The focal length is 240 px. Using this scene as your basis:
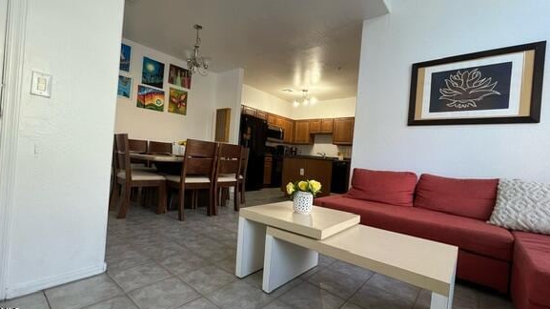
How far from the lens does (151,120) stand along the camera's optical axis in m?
4.04

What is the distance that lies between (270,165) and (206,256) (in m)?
4.30

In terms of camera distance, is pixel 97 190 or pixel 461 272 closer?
pixel 97 190

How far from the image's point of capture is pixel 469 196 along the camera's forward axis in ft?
6.72

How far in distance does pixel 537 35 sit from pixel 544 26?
0.26 ft

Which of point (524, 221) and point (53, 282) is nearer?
point (53, 282)

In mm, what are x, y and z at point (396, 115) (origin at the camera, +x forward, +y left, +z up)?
(2664, -1289, 413)

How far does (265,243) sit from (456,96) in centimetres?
222

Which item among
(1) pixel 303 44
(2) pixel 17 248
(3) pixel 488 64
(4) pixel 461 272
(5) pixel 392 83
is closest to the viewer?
(2) pixel 17 248

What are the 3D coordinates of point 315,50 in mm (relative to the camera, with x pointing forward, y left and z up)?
(3721, -595, 1589)

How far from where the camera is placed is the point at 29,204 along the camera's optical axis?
3.76ft

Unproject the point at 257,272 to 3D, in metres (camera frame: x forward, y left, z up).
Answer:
(1.63, 0.12, -0.80)

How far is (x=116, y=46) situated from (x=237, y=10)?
1797mm

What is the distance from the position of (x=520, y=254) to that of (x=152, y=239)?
248 cm

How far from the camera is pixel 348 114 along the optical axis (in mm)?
6137

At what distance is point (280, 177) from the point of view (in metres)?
6.43

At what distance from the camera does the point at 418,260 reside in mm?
1090

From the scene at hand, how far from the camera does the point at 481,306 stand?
1472 mm

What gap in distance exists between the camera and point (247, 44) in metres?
3.66

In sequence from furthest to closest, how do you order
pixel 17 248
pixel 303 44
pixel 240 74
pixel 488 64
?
pixel 240 74 > pixel 303 44 > pixel 488 64 > pixel 17 248

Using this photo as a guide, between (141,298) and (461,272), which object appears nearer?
(141,298)

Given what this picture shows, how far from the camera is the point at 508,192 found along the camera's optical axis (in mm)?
1857

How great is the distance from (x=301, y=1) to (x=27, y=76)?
244 cm
